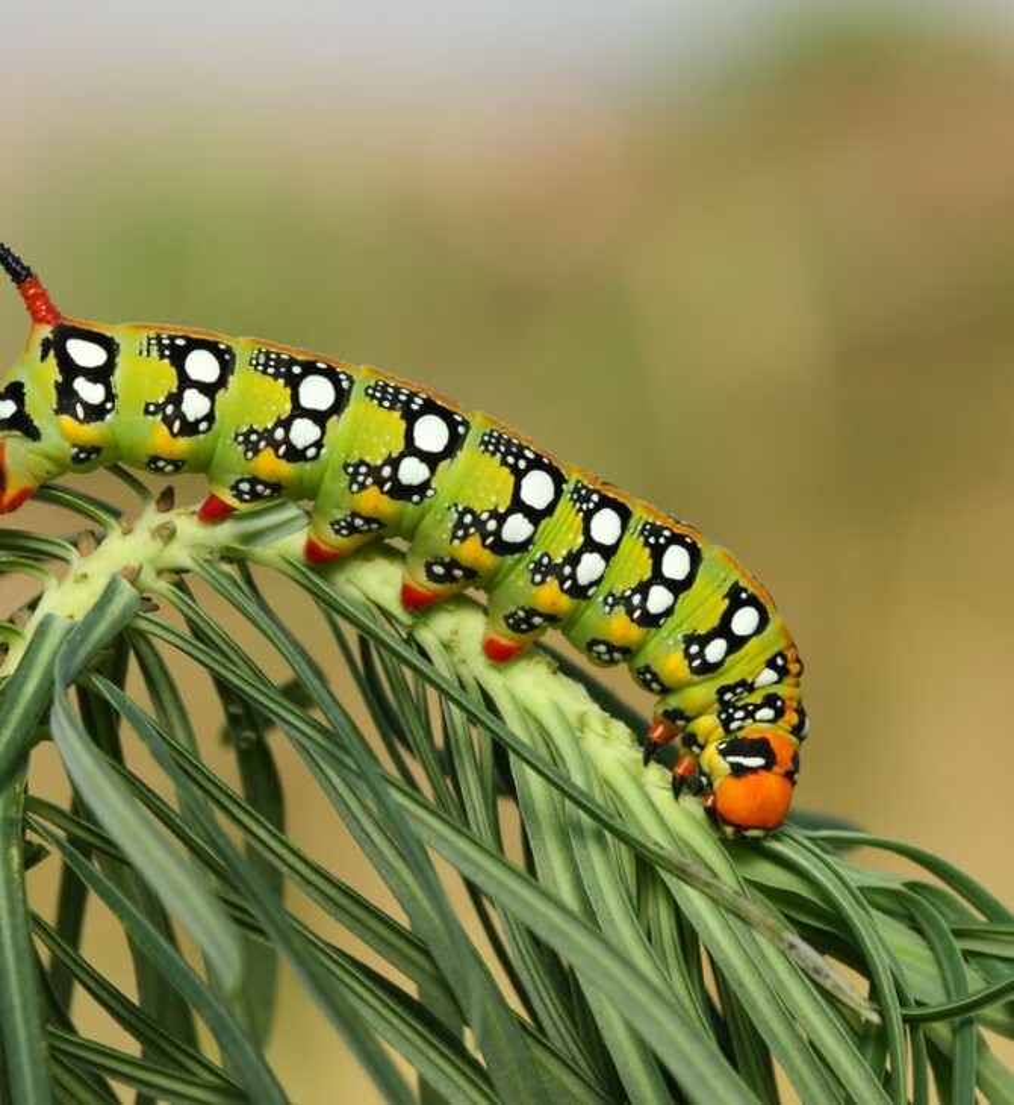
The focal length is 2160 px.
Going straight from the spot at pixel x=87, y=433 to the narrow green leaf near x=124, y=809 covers 72 mm.
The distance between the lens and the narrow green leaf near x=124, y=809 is 151 mm.
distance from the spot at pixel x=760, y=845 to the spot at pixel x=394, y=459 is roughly 55 mm
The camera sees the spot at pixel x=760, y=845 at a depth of 199 mm.
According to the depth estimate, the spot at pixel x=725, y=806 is 196 mm from the camera.
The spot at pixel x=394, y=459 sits 221 mm from the camera.
